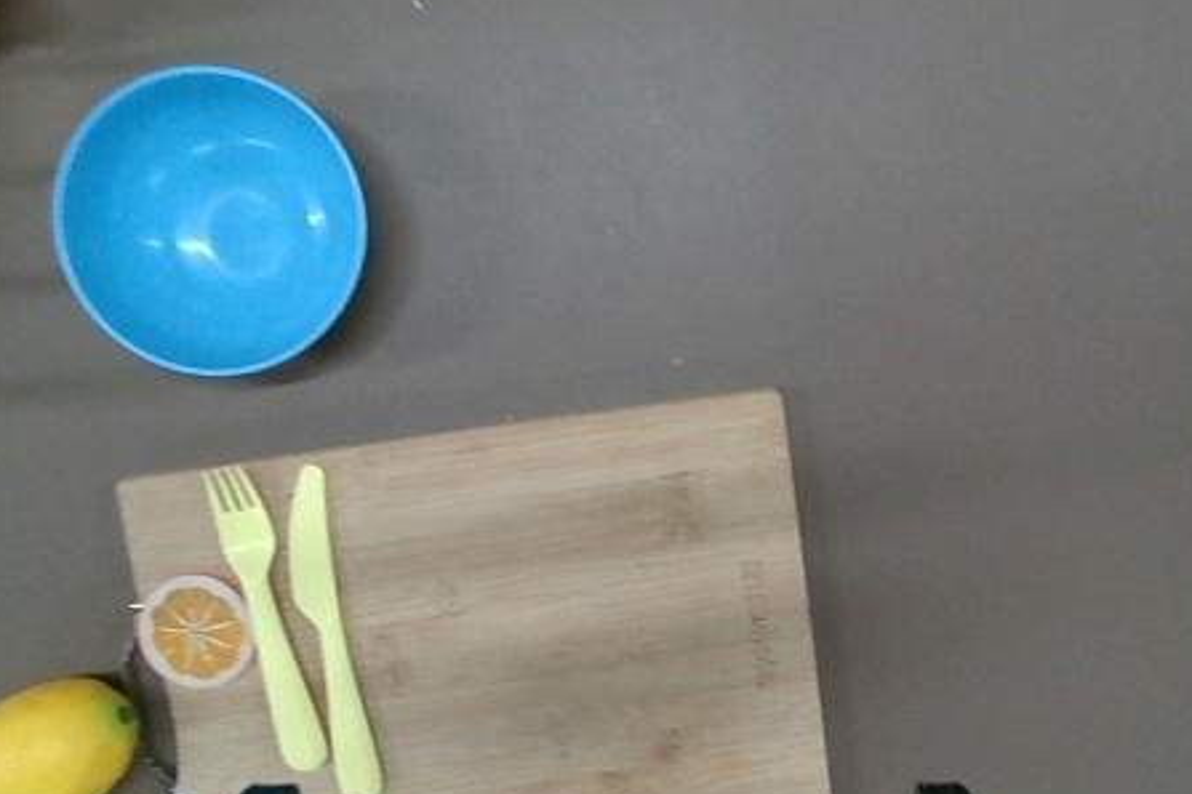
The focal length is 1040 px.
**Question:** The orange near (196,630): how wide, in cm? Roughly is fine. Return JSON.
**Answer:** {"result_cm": 5}

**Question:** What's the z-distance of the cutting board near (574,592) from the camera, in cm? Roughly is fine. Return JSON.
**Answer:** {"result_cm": 52}

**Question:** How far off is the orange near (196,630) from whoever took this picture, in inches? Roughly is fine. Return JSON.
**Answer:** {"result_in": 20}

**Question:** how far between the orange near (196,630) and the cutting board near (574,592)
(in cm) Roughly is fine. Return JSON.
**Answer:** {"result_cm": 19}

